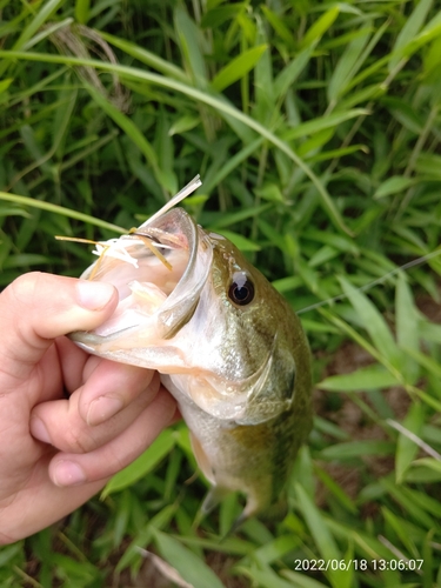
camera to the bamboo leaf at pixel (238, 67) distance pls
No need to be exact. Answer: 73 cm.
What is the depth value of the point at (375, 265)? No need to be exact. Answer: 100 cm.
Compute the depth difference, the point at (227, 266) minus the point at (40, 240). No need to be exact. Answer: -40 cm.
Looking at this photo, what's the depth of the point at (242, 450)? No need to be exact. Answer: 65 cm.
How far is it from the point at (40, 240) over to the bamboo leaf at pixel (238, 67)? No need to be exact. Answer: 37 cm.
